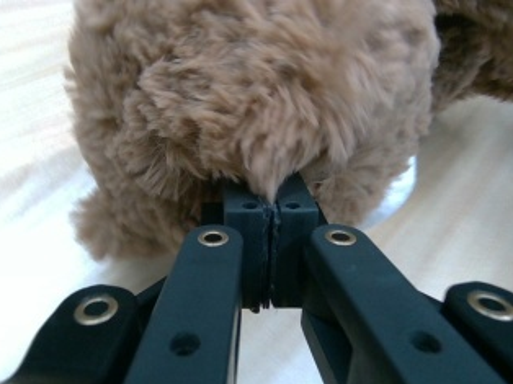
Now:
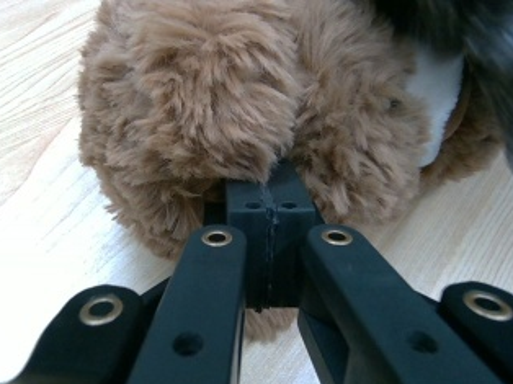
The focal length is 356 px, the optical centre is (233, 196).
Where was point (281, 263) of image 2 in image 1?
on the gripper
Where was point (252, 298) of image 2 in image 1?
on the gripper
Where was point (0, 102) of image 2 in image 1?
[53, 101]
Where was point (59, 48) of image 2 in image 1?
hidden
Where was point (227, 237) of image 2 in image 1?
on the gripper
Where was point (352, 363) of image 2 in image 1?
on the gripper
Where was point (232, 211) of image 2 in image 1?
on the gripper
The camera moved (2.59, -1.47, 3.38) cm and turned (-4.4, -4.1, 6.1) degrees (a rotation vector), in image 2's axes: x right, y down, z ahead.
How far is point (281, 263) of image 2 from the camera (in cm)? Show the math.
Match in image 1: it moves with the camera, so can't triangulate
Estimated depth ≈ 8.8 cm
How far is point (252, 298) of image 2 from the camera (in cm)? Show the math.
Match in image 1: it moves with the camera, so can't triangulate
Estimated depth ≈ 8.9 cm
